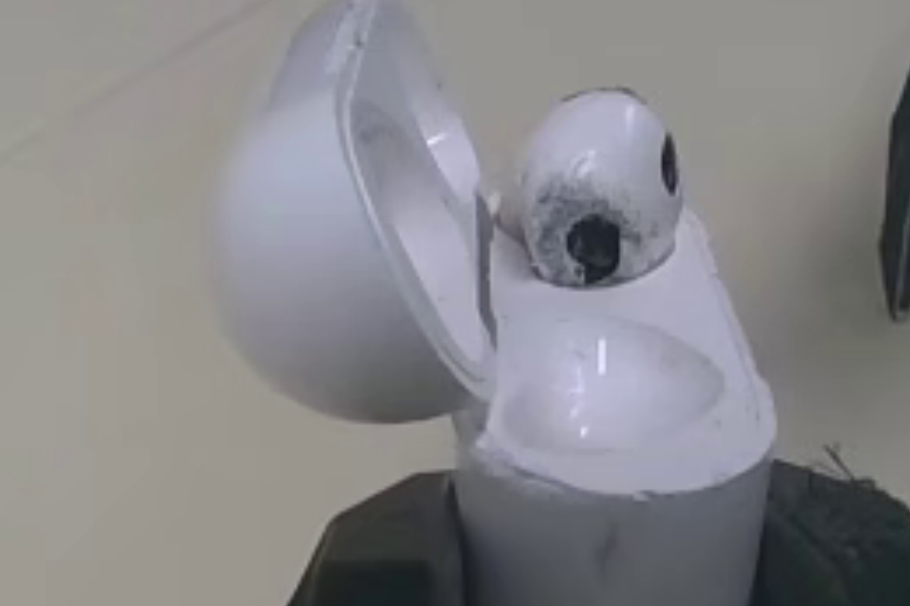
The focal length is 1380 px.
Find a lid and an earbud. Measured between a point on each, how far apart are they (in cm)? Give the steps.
Lid: at (358, 306), depth ≈ 8.1 cm
Earbud: at (600, 197), depth ≈ 9.2 cm
Gap in the image plane ≈ 1.7 cm
Depth gap = 9.2 - 8.1 = 1.1 cm
Distance = √(gap in the image plane² + depth gap²) = √(1.7² + 1.1²) = 2.0 cm
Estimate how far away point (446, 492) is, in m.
0.089
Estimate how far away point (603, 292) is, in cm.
9.2
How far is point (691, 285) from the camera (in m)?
0.093
